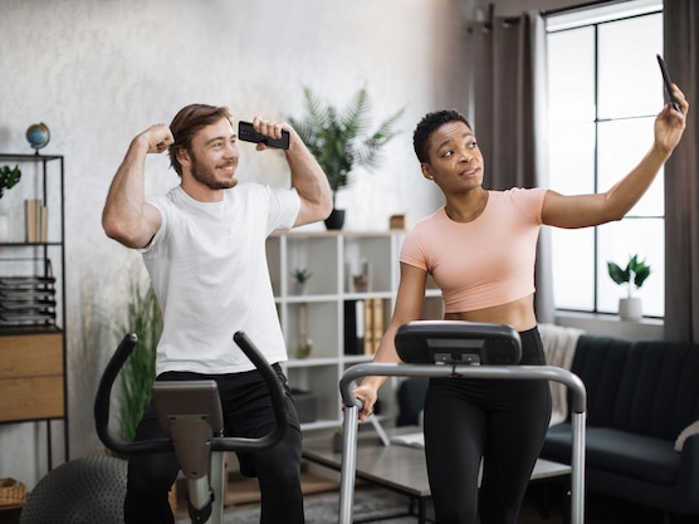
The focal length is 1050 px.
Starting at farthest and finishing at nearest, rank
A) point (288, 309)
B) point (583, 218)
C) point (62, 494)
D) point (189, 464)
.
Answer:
1. point (288, 309)
2. point (62, 494)
3. point (583, 218)
4. point (189, 464)

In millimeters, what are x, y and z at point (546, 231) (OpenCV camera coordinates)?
(1135, -174, 6092)

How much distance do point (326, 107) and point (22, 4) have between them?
5.90 ft

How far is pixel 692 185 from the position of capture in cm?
531

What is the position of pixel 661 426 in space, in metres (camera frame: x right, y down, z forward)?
(1.53, 0.81, 5.19)

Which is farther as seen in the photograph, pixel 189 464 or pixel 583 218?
pixel 583 218

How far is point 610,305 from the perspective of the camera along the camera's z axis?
618cm

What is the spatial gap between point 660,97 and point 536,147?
744 millimetres

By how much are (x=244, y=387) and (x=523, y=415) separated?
0.76 m

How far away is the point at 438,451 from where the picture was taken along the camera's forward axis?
2.74m

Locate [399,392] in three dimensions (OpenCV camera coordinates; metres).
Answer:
(0.29, 0.77, 6.21)

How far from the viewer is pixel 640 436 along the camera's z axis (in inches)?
206

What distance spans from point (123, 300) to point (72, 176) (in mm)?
708

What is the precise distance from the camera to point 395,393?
6273 mm

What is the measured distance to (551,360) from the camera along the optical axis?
5811 millimetres

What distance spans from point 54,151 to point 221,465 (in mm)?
3248

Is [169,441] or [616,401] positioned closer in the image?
[169,441]

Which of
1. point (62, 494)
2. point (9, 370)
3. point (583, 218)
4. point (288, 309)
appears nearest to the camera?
point (583, 218)

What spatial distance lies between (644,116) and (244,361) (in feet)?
12.4

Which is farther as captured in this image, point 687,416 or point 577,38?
point 577,38

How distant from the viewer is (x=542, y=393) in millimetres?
2825

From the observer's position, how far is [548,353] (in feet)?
19.2

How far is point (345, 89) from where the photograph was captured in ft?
20.7
